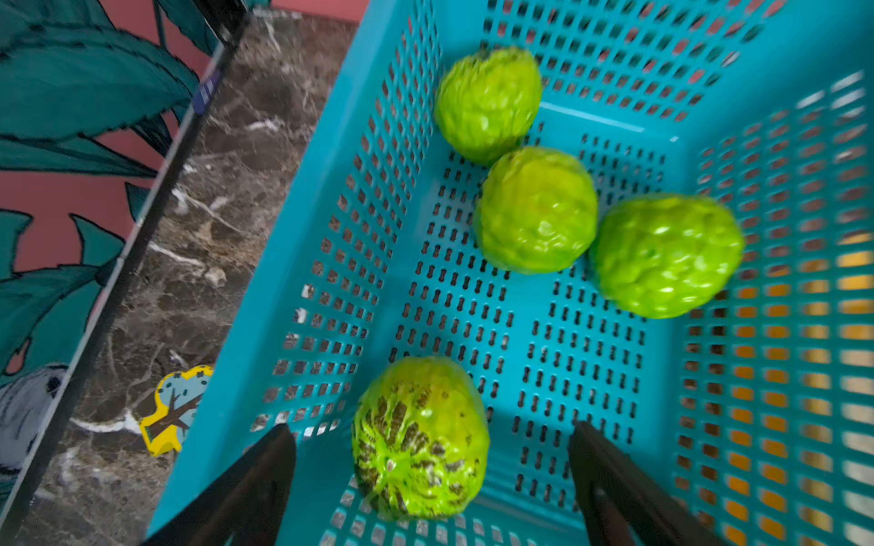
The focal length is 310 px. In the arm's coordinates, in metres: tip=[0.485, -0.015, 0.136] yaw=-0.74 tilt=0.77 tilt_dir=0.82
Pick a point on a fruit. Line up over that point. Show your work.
Fruit: at (420, 431)
Going straight down, the gripper lands at: (428, 414)
Gap right in the image ≈ -0.003 m
Gap up in the image ≈ -0.007 m
Image right, in the arm's axes = (cos(yaw), sin(yaw)) = (cos(-0.74), sin(-0.74)) = (0.738, -0.674)
Image up, in the arm's axes = (-sin(yaw), cos(yaw)) = (0.674, 0.738)
Move = gap right · image right + gap up · image up = -0.003 · (0.738, -0.674) + (-0.007) · (0.674, 0.738) = (-0.007, -0.003) m
Target = tip + move = (0.485, -0.015) + (-0.007, -0.003) = (0.478, -0.018) m
Length of the move = √((-0.007)² + (-0.003)²) = 0.008 m
Lined up before moving (within 0.02 m)? 0.008 < 0.02, so yes
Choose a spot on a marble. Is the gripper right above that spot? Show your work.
Marble: at (98, 493)
Going straight down, the gripper lands at: (428, 414)
Gap right in the image ≈ -0.208 m
Gap up in the image ≈ -0.054 m
Image right, in the arm's axes = (cos(yaw), sin(yaw)) = (cos(-0.74), sin(-0.74)) = (0.738, -0.674)
Image up, in the arm's axes = (-sin(yaw), cos(yaw)) = (0.674, 0.738)
Move = gap right · image right + gap up · image up = -0.208 · (0.738, -0.674) + (-0.054) · (0.674, 0.738) = (-0.190, 0.100) m
Target = tip + move = (0.485, -0.015) + (-0.190, 0.100) = (0.295, 0.085) m
Length of the move = √((-0.190)² + 0.100²) = 0.215 m
Lined up (within 0.02 m)? 0.215 ≥ 0.02, so no
